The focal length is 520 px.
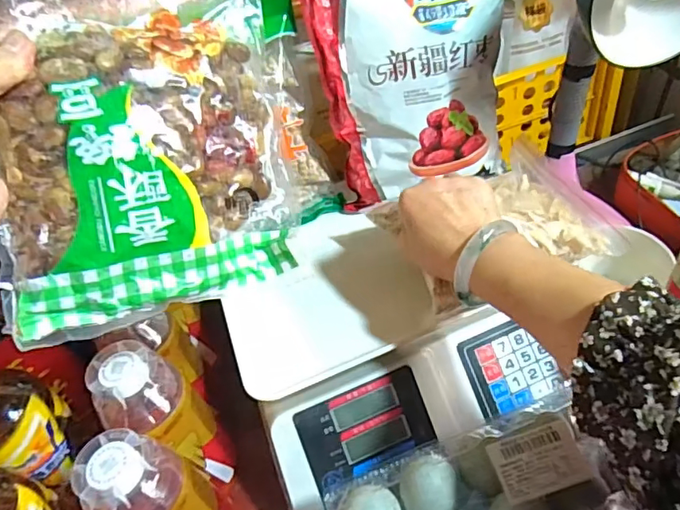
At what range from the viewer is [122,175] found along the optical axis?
11.09 inches

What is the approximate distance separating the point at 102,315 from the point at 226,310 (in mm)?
189

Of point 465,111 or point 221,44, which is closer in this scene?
point 221,44

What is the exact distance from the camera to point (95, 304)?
0.951ft

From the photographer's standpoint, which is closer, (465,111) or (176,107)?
(176,107)

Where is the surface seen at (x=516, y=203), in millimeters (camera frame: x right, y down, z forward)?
(169, -50, 487)

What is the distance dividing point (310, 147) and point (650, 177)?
0.398 meters

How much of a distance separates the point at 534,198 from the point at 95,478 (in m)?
0.412

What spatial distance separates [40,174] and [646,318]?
321 mm

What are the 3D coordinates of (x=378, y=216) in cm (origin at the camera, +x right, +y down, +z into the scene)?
(3.6, -3.6, 47.7)

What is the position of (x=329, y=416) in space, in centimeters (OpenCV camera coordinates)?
(-0.7, 13.1, 44.3)

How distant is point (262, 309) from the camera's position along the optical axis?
1.594ft

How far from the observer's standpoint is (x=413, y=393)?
0.452 metres

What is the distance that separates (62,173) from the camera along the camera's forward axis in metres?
0.276

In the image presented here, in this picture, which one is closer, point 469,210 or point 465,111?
point 469,210

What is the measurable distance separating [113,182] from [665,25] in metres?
0.438

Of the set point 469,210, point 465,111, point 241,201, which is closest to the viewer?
point 241,201

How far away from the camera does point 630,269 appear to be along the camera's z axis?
20.21 inches

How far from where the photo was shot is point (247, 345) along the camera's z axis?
0.463 metres

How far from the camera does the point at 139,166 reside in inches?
11.25

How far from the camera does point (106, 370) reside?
383mm

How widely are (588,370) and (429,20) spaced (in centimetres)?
32.6

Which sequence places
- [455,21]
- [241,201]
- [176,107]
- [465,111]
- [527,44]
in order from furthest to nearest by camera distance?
[527,44], [465,111], [455,21], [241,201], [176,107]
